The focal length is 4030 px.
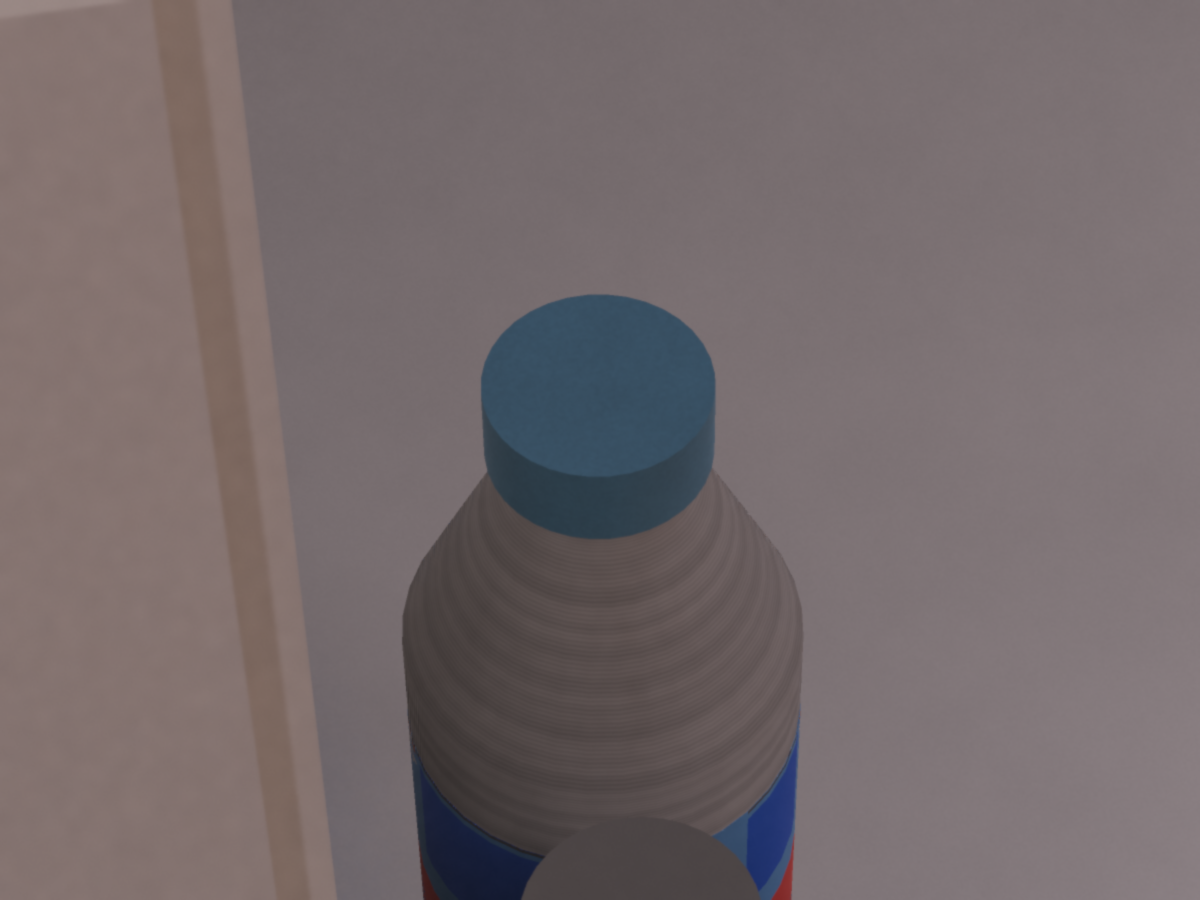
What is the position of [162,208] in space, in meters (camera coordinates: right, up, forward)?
(-0.031, 0.017, 0.284)

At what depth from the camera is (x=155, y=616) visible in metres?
0.321

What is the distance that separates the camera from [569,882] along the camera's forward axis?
49.6cm

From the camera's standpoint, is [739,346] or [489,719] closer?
[489,719]

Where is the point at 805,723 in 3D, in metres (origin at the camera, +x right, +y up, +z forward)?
(0.035, -0.047, 0.691)

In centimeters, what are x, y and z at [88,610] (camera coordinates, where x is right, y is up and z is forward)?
(-4.0, -1.3, 31.9)

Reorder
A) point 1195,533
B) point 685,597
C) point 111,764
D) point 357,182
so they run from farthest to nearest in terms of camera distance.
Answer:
point 357,182 → point 1195,533 → point 685,597 → point 111,764

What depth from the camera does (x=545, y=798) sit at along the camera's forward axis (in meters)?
0.541

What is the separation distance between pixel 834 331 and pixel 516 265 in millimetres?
61

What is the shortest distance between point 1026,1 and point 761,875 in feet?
0.900

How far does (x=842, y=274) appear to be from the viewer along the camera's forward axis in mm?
753

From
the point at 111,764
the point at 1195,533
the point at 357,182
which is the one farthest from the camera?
the point at 357,182

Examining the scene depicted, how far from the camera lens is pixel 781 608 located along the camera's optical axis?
548 mm

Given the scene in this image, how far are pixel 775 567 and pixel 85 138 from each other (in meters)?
0.282

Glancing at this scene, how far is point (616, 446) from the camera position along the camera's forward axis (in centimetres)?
50.8

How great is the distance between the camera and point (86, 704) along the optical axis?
32.9 centimetres

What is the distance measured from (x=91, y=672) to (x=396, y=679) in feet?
1.222

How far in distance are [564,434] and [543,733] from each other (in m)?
0.048

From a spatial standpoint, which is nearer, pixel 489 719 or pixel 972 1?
pixel 489 719

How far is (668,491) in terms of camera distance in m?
0.512

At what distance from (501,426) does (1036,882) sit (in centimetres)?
19.7

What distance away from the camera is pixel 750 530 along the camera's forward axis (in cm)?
54.4

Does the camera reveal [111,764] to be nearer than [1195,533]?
Yes
